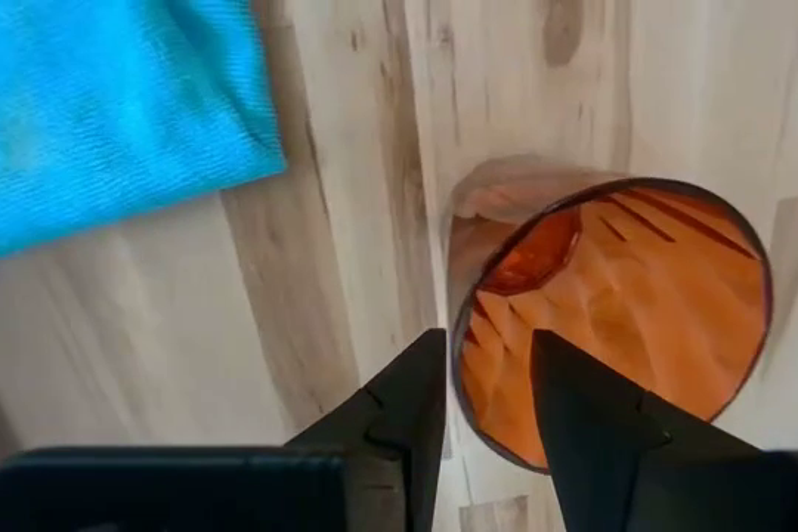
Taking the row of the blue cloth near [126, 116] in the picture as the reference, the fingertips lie below it.
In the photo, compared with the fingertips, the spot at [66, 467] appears lower.
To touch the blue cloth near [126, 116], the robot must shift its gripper 5 in left, 2 in up and 3 in forward.
